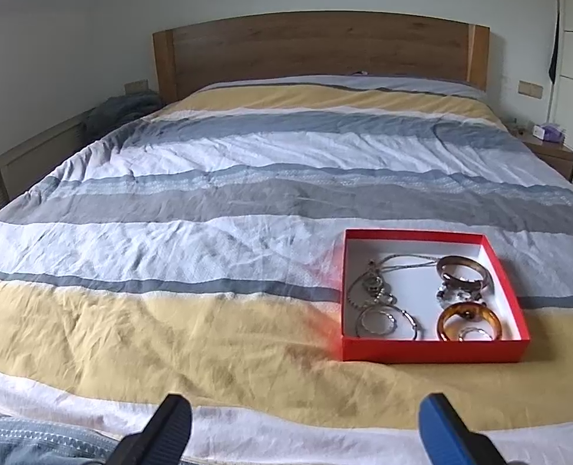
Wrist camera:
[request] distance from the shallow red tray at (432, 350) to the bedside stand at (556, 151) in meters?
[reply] About 1.827 m.
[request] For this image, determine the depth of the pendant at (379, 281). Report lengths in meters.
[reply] It's roughly 0.451 m from the lens.
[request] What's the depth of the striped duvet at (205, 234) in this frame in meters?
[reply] I'd say 0.578 m.
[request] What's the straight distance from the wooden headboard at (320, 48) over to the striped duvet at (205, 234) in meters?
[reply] I'd say 1.594 m.
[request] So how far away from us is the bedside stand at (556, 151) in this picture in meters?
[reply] Maybe 1.499 m.
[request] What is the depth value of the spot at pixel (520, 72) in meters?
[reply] The spot at pixel (520, 72) sits about 1.662 m away.
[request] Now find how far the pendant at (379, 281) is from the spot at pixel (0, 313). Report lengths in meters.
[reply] Roughly 0.574 m.
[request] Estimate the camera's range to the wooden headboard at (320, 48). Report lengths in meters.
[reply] About 1.778 m.
